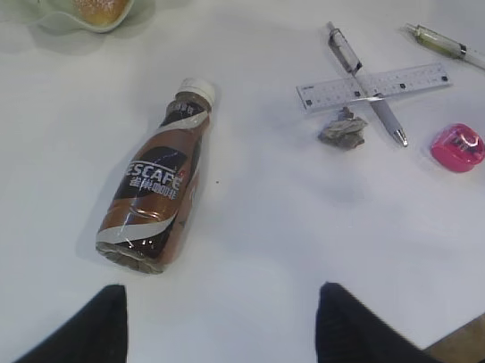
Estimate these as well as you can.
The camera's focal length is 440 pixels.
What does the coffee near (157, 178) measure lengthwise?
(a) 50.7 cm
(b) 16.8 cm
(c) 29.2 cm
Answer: b
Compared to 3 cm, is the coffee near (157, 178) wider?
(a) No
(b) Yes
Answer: b
